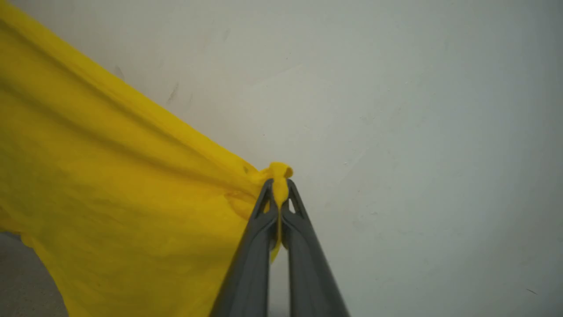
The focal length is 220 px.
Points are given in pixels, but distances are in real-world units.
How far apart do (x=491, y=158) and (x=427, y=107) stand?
111 millimetres

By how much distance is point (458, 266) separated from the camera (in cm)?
33.3

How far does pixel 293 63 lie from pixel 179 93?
0.132 meters

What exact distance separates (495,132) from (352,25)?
7.89 inches

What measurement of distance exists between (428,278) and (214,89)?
436 millimetres

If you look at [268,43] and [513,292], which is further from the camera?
[513,292]

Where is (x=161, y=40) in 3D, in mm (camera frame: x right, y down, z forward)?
(-122, -120, 218)

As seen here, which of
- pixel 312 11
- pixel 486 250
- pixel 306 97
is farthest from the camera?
pixel 486 250

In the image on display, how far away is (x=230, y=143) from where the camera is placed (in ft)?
0.872

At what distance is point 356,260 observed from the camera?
34.7cm

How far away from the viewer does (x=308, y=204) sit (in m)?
0.301

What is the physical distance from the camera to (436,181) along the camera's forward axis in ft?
0.874

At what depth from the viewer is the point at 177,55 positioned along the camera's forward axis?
224 millimetres

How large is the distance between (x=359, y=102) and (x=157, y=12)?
22.2cm

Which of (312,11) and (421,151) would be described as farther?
(421,151)

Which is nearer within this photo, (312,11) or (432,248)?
(312,11)

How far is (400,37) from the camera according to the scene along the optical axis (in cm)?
20.0

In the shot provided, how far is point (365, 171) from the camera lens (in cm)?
26.8

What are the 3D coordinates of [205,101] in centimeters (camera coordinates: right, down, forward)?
(-8.4, -6.3, 24.4)

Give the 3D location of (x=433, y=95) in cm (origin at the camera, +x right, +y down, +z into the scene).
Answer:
(15.8, -6.4, 22.0)

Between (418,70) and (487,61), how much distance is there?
2.66 inches

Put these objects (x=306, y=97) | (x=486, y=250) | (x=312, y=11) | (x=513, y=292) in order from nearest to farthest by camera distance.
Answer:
(x=312, y=11)
(x=306, y=97)
(x=486, y=250)
(x=513, y=292)

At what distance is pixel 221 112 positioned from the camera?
0.816ft
